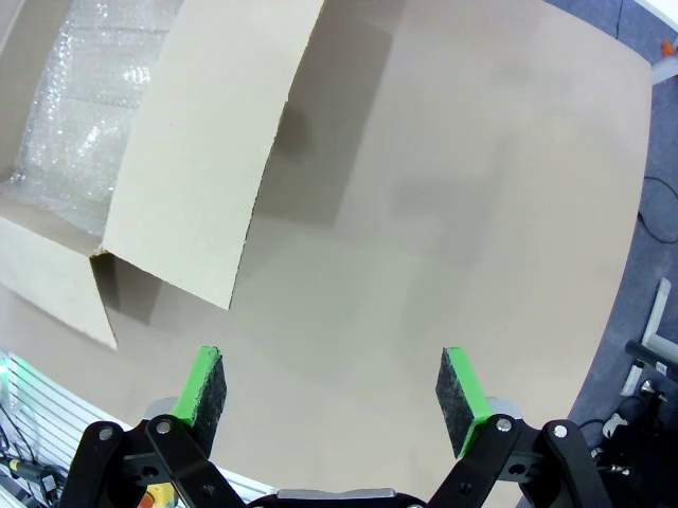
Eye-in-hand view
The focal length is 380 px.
the depth at the beige table near (456, 212)? Report lengths in millimetres. Answer in JSON.
=> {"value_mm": 333}
Which has the lower depth value, the surface at (314, 66) or the surface at (646, 392)? Answer in JSON.
=> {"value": "surface at (314, 66)"}
Please report the distance between the lens and the surface at (584, 388). Report lengths in millimetres. Answer in JSON.
=> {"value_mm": 1180}
From where this photo was taken, how far away is the surface at (626, 307)? Report lengths in millimetres. Answer in JSON.
=> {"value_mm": 1139}
Please tell me the depth of the surface at (484, 92) as seen from the camera. Report lengths in millimetres. Answer in JSON.
=> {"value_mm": 319}
Measure the beige table near (456, 212) to the surface at (353, 146), straight line. Report lengths in millimetres. Answer in JSON.
=> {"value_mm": 110}
depth from camera for the surface at (501, 26)
Report lengths in millimetres. Answer in JSON.
=> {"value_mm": 310}
Please report the distance between the lens and the surface at (353, 146). Report lengths in millimetres. Answer in JSON.
=> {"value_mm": 334}
